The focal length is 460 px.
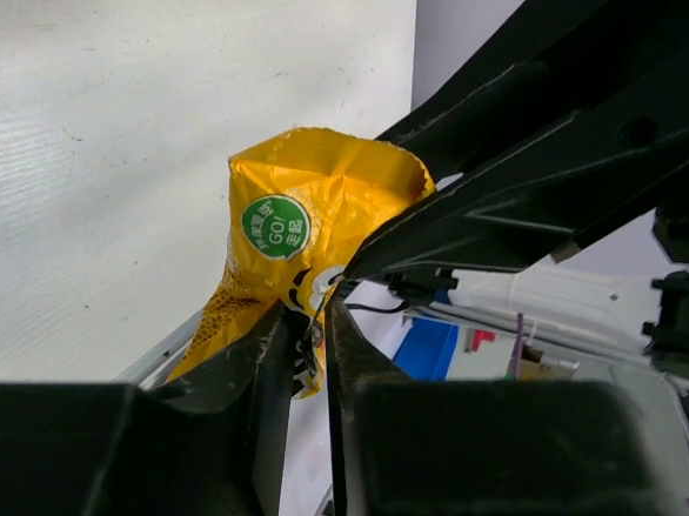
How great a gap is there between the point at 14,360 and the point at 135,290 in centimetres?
8.1

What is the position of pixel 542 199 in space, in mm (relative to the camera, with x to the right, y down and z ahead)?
(54, -16, 128)

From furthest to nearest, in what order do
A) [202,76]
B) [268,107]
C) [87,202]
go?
[268,107]
[202,76]
[87,202]

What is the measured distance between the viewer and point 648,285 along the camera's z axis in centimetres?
46.0

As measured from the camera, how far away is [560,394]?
1.37 inches

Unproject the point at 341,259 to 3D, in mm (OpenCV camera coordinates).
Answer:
(-1, 0, 124)

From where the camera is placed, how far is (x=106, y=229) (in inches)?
10.61

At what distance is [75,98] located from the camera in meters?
0.23

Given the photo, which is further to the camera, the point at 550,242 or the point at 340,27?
the point at 340,27

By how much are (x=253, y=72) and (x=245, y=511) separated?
0.35 meters

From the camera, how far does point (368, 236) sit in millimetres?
125

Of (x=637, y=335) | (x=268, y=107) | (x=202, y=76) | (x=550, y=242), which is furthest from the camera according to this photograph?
(x=637, y=335)

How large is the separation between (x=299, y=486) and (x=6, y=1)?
2.125 ft

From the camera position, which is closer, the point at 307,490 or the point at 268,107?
the point at 268,107

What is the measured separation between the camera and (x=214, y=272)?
37.1 centimetres

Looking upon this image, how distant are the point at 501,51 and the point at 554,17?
0.049 ft

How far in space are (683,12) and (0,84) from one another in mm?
256

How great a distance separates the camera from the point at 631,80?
0.411 ft

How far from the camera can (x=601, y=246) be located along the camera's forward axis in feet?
2.38

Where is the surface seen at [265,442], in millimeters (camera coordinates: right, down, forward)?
(-15, 34, 85)

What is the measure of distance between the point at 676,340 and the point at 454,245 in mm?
386

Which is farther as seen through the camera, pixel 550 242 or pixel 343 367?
pixel 550 242

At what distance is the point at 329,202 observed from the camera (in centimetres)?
11.9
